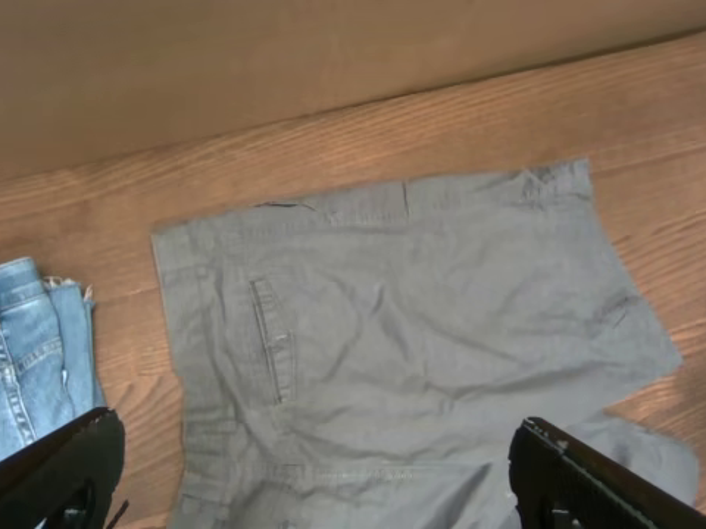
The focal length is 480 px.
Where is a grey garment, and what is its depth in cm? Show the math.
Pixel: (402, 313)
Edge pixels: (185, 383), (663, 330)
Span in pixels = √((663 - 185)² + (383 - 330)²) = 481 px
Actual span ≈ 53.6 cm
Depth = focal length × actual span / span in pixels = 480 × 53.6 / 481 = 53.5 cm
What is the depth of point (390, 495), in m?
0.462
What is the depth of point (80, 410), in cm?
42.8
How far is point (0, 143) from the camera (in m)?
0.454
